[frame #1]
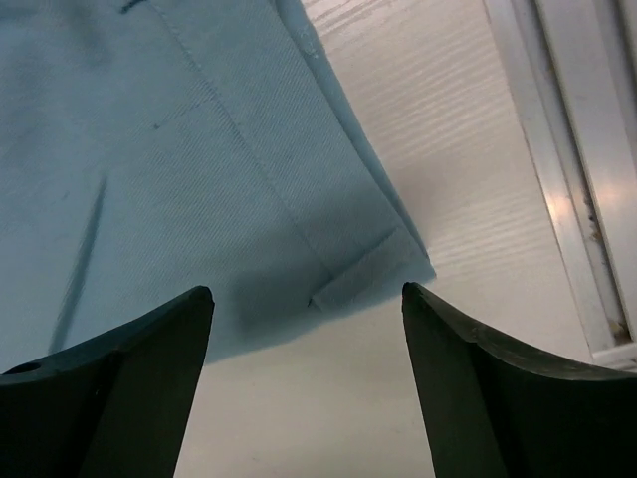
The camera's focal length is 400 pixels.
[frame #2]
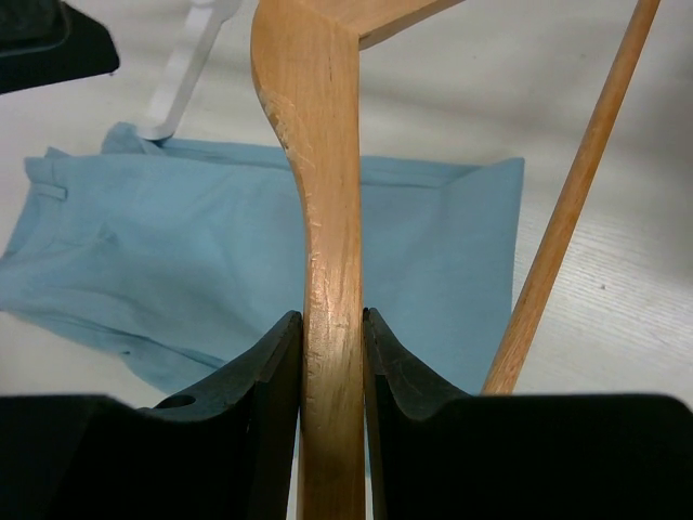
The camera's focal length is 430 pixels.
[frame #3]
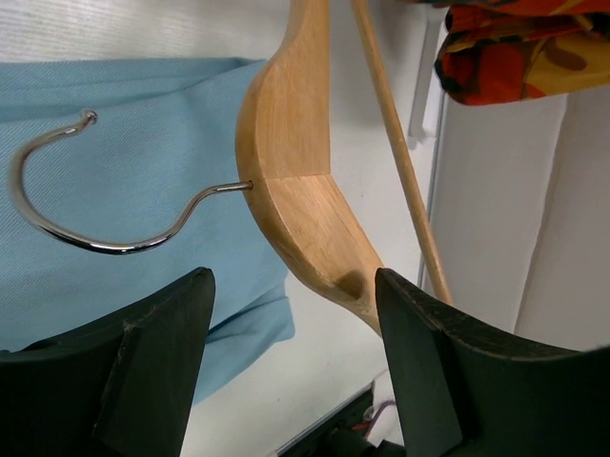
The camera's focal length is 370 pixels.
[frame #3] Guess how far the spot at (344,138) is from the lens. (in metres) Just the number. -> 0.426
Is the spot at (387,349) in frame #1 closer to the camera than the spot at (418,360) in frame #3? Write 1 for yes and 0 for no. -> 0
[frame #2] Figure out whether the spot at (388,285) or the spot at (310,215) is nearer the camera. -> spot at (310,215)
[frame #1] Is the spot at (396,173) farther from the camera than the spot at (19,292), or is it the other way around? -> spot at (19,292)
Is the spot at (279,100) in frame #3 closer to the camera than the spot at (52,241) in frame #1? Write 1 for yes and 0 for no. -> 1
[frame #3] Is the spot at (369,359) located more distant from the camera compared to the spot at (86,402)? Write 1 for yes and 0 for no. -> 1
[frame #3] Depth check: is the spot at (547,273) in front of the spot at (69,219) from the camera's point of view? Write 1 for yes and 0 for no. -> 0
